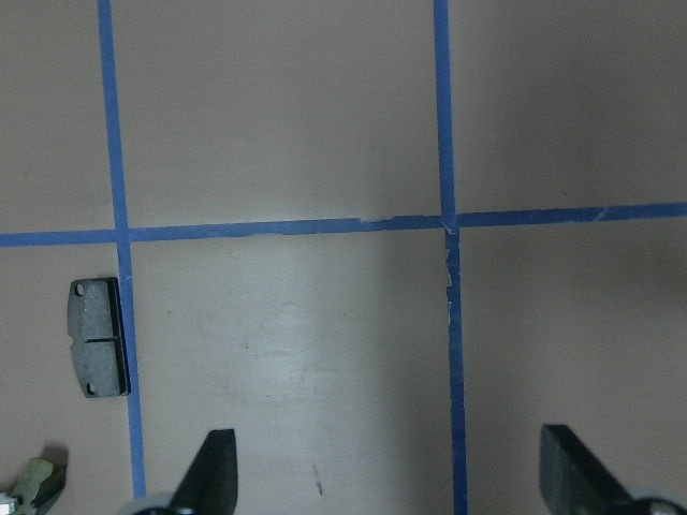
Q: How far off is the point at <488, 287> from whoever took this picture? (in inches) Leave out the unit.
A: 14.0
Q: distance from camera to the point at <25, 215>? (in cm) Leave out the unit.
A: 37.2
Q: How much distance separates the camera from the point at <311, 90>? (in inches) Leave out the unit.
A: 13.8
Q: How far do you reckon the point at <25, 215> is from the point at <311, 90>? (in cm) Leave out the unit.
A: 23.3
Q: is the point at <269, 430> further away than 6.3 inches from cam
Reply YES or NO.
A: YES
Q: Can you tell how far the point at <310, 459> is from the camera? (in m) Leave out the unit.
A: 0.372
